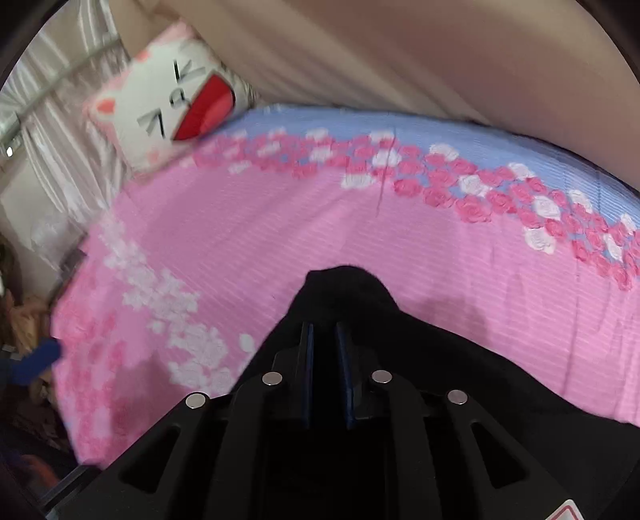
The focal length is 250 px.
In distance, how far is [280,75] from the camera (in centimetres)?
35.1

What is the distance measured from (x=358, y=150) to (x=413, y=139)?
76 millimetres

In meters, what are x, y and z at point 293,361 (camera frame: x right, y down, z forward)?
(-0.010, 0.034, 0.088)

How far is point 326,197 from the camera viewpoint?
0.778 ft

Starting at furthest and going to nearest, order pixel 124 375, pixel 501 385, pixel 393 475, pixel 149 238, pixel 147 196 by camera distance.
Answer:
pixel 147 196, pixel 149 238, pixel 124 375, pixel 501 385, pixel 393 475

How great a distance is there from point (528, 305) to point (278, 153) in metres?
0.34

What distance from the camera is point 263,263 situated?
0.20 m

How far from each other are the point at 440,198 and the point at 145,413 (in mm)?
320

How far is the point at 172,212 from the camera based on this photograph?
1.006 ft

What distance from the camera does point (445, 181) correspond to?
0.21 m

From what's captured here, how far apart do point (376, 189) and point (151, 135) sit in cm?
50.7

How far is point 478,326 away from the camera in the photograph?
131 mm

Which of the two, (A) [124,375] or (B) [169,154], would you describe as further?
(B) [169,154]

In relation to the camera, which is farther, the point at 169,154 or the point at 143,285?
the point at 169,154

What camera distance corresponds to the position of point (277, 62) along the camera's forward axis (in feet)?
1.05

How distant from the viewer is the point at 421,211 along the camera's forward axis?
0.20 meters

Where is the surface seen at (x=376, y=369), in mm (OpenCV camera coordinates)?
(20, 36, 82)

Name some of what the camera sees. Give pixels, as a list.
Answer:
- black pants [420, 352]
